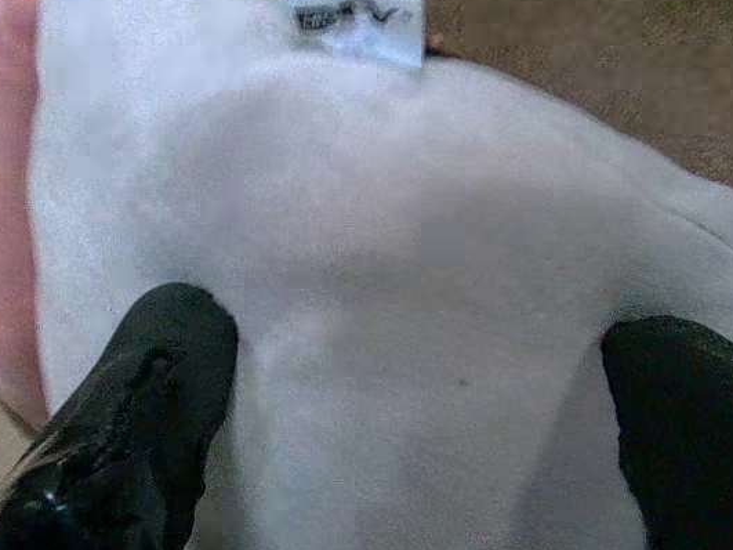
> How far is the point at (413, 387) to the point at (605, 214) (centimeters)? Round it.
roughly 4 centimeters
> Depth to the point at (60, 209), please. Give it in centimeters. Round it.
roughly 12 centimeters
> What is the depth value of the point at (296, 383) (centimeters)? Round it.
roughly 9 centimeters
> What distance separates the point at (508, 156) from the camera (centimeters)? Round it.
roughly 9 centimeters
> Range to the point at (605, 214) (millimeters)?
roughly 90 millimeters
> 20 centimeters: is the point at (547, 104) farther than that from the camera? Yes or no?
no
